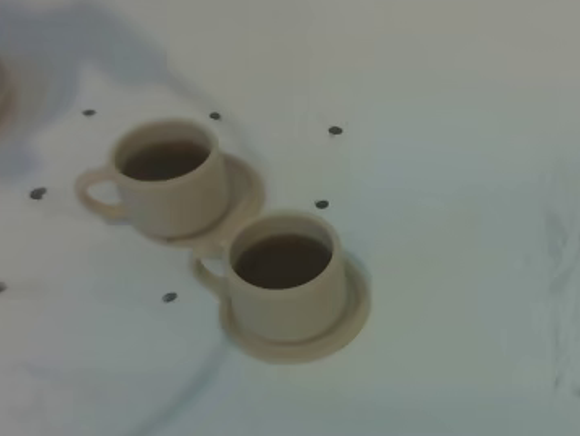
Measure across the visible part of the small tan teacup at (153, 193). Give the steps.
True size: about 6.0 cm
Endpoints: (153, 123), (153, 235)
Apparent size = 235 - 123 = 112 px
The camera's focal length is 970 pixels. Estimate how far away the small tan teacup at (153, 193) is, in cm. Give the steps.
Distance from the camera = focal length * true size / apparent size = 970 * 6.0 / 112 = 52.0 cm
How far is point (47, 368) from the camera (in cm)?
49.1
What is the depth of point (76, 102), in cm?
63.5
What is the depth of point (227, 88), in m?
0.63
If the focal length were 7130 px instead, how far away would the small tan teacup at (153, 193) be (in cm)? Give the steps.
Distance from the camera = focal length * true size / apparent size = 7130 * 6.0 / 112 = 382.0 cm
